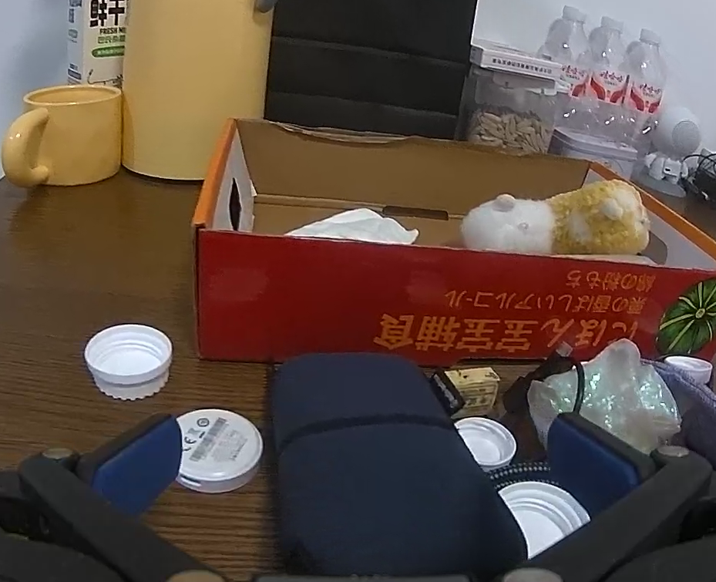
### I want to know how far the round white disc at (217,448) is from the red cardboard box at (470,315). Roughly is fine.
around 14 cm

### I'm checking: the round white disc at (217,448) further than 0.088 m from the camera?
yes

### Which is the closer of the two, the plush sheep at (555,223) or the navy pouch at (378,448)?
the navy pouch

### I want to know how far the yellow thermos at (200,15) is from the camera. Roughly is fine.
around 43 cm

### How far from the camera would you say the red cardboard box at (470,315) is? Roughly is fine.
around 28 cm

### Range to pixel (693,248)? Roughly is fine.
around 36 cm

